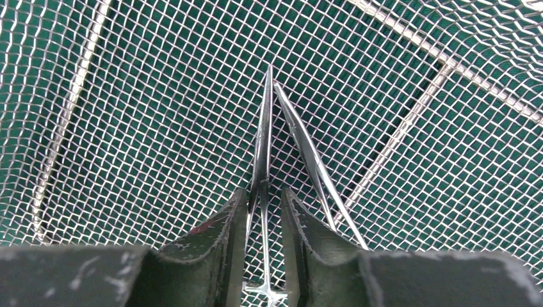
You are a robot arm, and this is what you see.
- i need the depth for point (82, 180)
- Along the camera's viewing axis, point (82, 180) is 15.9 cm out.
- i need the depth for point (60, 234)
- From the look of it, point (60, 234) is 16.9 cm from the camera.
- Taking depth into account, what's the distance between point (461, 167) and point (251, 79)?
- The distance from point (461, 167) to point (251, 79) is 11.7 cm.
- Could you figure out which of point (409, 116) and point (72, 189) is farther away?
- From the camera's viewpoint, the farther of point (409, 116) and point (72, 189) is point (72, 189).
